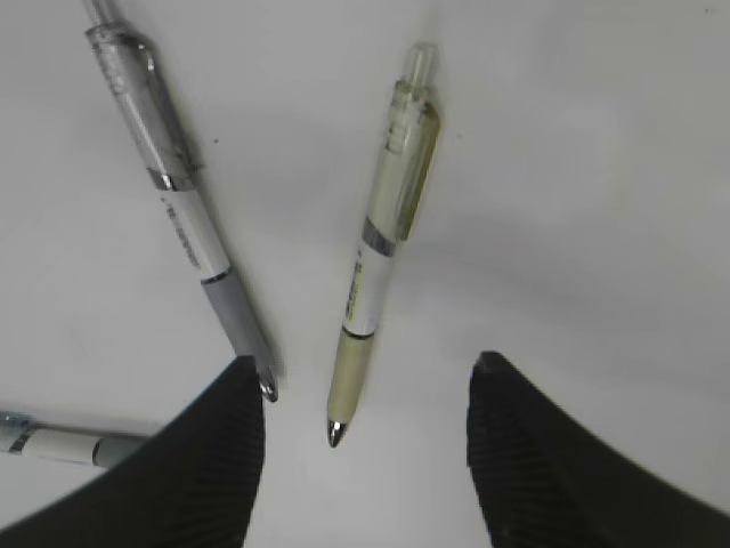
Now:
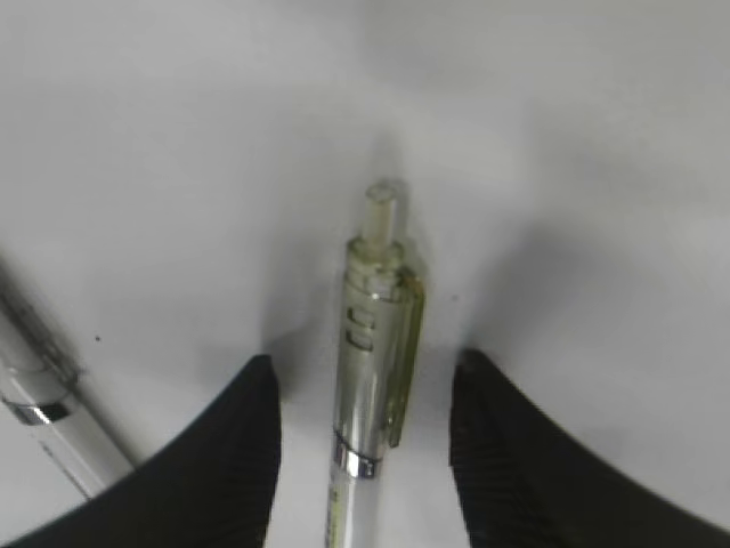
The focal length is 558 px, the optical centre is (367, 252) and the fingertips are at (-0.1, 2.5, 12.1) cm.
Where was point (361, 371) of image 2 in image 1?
[391, 169]
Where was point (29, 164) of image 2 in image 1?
out of view
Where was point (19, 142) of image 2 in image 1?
out of view
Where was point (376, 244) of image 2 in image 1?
[415, 82]
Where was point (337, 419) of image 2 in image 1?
[369, 207]
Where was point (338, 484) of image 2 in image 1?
[362, 258]
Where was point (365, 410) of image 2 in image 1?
[389, 199]
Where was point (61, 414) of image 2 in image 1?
[182, 188]
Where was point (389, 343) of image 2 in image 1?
[413, 152]
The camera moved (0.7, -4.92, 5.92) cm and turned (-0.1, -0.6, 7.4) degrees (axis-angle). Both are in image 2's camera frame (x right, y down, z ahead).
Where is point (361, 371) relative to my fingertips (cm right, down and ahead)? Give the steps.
In image 1: (391, 169)
Lens distortion: small
Corrected for the turn = (391, 169) rotated by (0.1, 0.6, -7.4) degrees = (386, 165)
Shift in y = 165 − 371 = -206 px
Pixels from centre = 165 − 252 = -87 px
Depth = (focal length × move down − pixels from centre × move ahead) / shift = (558 × (-4.92) − (-87) × 5.92) / (-206) = (-2745.36 − (-515.04)) / (-206) = -2230.32 / (-206) = 10.8 cm
Right of the camera = (x − centre x) × depth / focal length = (361 − 367) × 10.8 / 558 = -0.1 cm
Down from the camera = (y − centre y) × depth / focal length = (371 − 252) × 10.8 / 558 = 2.3 cm
Offset = (right, down, depth) − fingertips = (-0.1, 2.3, 10.8) − (-0.1, 2.5, 12.1) = (0.0, -0.2, -1.3) cm
Between the fingers? yes
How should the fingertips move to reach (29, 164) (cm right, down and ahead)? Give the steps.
In image 1: out of view, so can't triangulate
Estimated depth ≈ 10.7 cm
Right of the camera = (x − centre x) × depth / focal length = (29 − 367) × 10.7 / 558 = -6.5 cm
Down from the camera = (y − centre y) × depth / focal length = (164 − 252) × 10.7 / 558 = -1.7 cm
Offset = (right, down, depth) − fingertips = (-6.5, -1.7, 10.7) − (-0.1, 2.5, 12.1) = (-6.4, -4.2, -1.4) cm
Between the fingers? no
